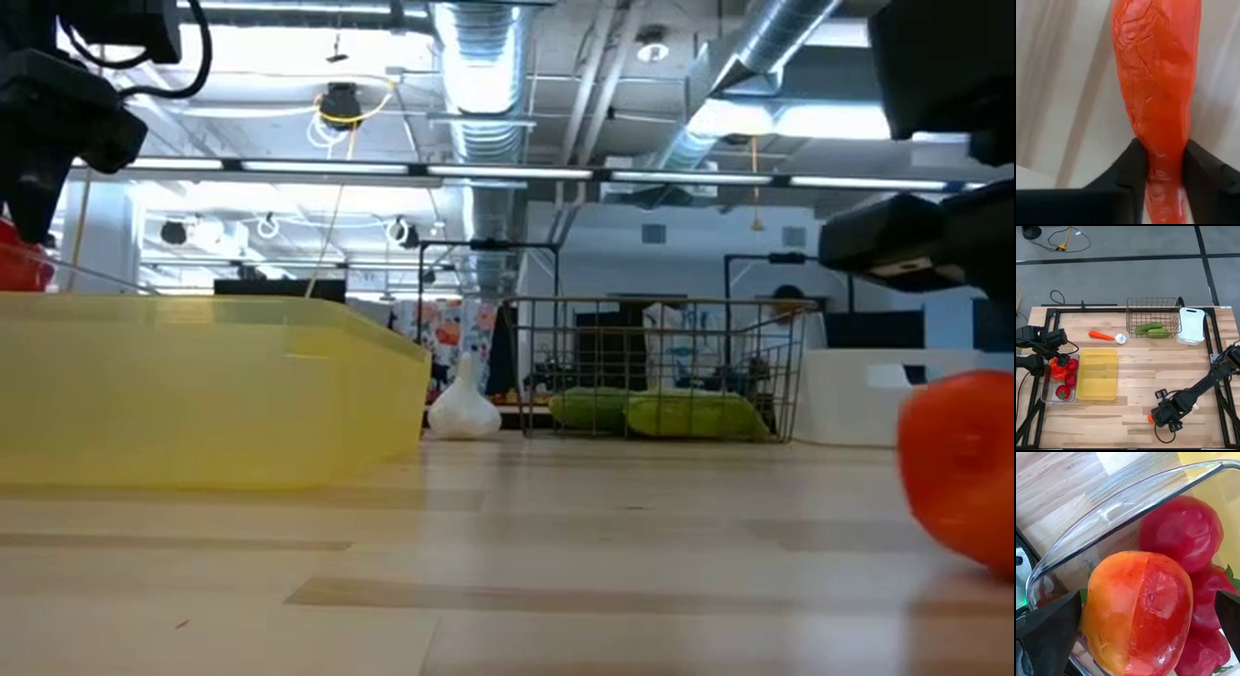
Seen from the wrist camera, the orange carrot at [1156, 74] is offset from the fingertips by 5 mm left.
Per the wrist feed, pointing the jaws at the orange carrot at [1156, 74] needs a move up.
